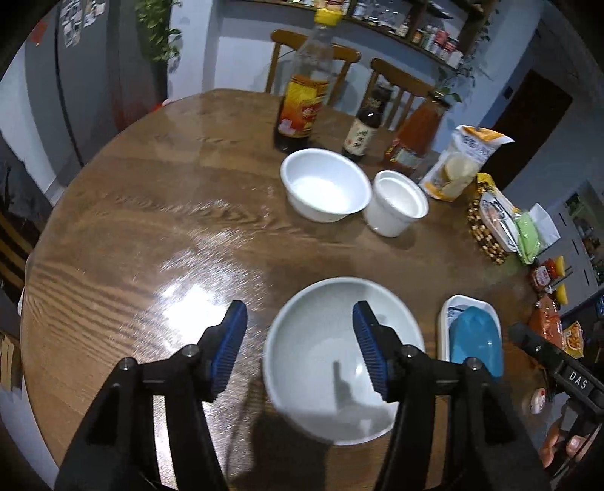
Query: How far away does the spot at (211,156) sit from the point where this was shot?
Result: 0.320 metres.
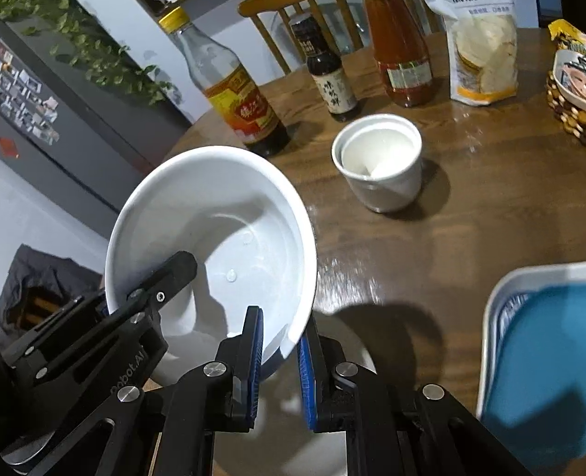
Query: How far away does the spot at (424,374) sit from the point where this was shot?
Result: 0.184 metres.
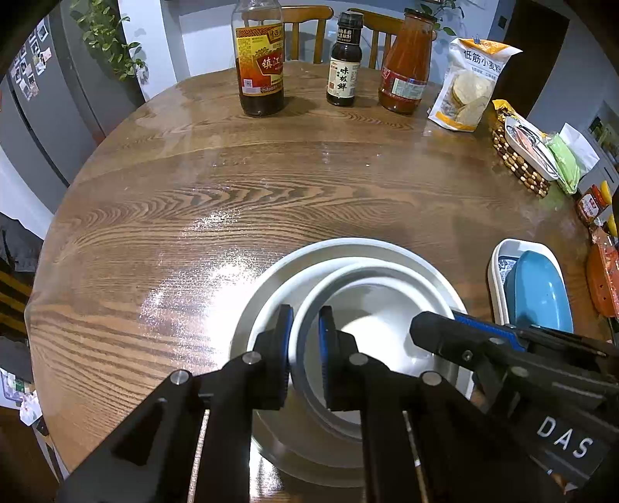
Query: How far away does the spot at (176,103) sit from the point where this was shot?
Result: 0.328 metres.
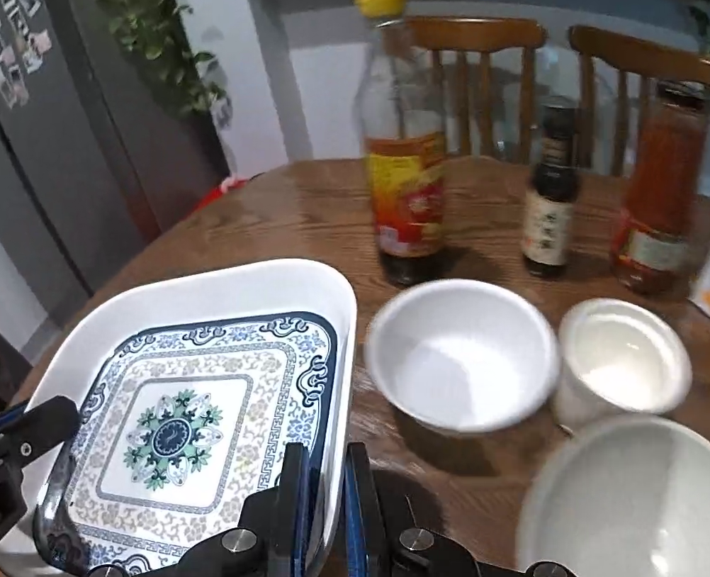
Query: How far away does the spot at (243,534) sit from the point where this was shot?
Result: 0.073 metres.
